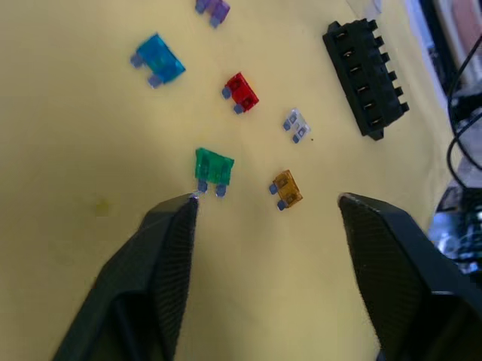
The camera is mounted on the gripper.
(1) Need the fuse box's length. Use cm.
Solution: It's 9.1 cm long.
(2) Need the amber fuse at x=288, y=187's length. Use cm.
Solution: It's 1.8 cm long.
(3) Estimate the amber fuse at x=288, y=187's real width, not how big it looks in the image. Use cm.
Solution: I'd say 1.2 cm.
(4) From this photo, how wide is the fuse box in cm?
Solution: 3.9 cm
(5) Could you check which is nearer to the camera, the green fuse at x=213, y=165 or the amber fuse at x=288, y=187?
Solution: Looks like the green fuse.
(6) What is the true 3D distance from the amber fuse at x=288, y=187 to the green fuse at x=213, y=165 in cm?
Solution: It's about 5.0 cm.
